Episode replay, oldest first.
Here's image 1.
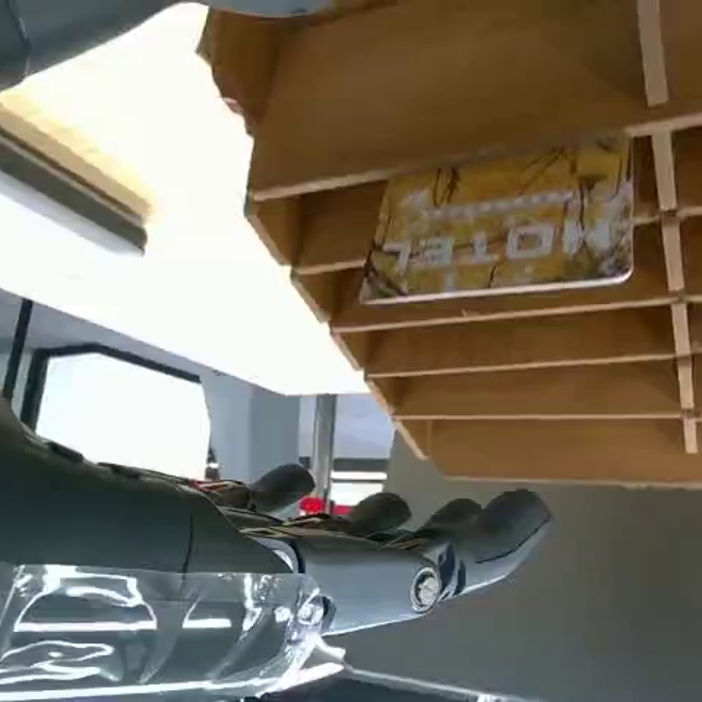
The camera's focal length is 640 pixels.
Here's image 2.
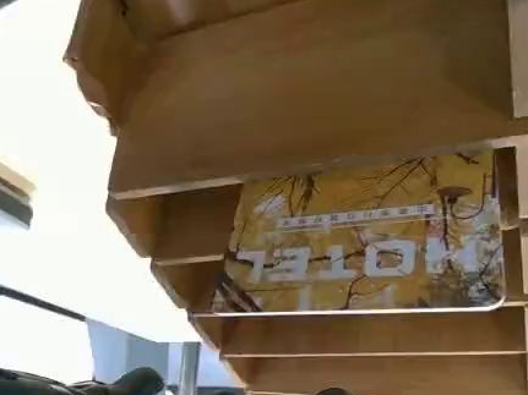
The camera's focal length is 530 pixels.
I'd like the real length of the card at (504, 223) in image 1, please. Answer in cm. 5.2 centimetres.
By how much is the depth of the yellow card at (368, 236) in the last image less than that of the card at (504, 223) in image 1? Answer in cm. 2.4 centimetres.
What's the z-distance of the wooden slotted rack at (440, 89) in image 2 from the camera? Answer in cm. 10.5 centimetres.
